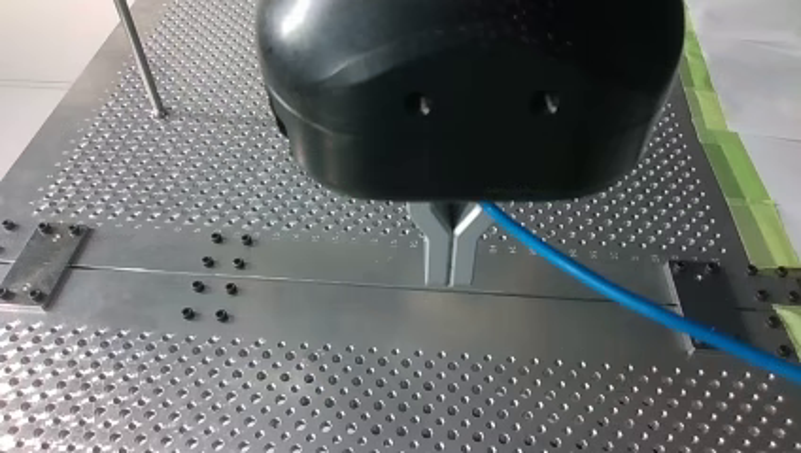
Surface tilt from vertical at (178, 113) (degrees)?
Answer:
90
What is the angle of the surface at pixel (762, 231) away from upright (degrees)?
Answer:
89
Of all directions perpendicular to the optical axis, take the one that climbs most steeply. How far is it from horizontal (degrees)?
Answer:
42
